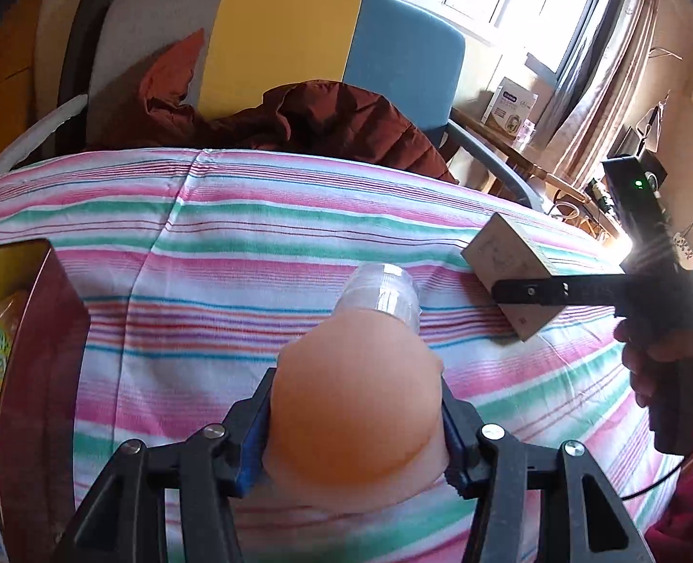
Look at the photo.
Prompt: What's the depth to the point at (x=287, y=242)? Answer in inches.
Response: Approx. 8.0 in.

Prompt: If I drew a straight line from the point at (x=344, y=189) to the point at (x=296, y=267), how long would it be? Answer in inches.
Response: Approx. 4.9 in.

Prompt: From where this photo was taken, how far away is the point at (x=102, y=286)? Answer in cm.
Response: Approx. 13.5 cm.

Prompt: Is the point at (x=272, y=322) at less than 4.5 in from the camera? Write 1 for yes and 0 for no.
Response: 0

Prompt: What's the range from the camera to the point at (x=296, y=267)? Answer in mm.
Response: Approx. 190 mm.

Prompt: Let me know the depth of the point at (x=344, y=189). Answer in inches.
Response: Approx. 11.0 in.

